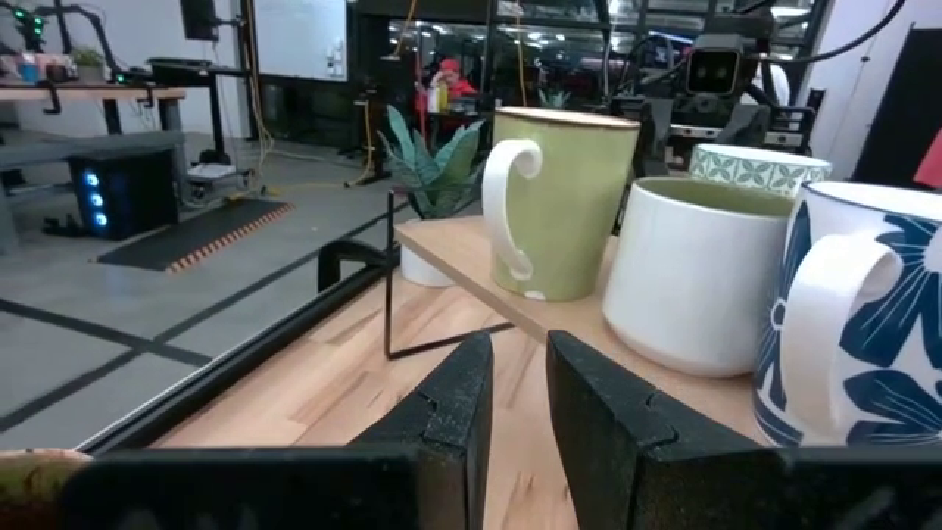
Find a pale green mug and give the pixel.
<558, 199>

